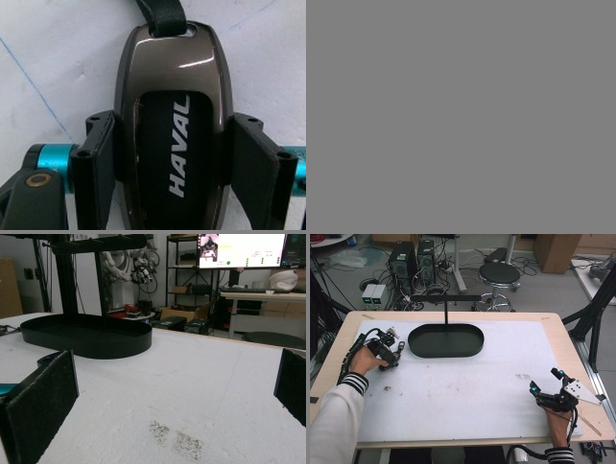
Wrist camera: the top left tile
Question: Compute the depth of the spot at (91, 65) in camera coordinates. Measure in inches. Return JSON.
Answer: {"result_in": 4.4}

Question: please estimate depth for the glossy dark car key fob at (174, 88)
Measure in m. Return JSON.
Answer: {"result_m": 0.079}

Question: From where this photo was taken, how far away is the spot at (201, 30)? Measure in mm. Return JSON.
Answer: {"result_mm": 83}

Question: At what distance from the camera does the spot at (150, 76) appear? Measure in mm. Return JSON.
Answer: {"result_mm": 79}

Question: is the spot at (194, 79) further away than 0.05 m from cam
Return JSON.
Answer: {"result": true}

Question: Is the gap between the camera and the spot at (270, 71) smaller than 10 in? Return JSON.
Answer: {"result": true}

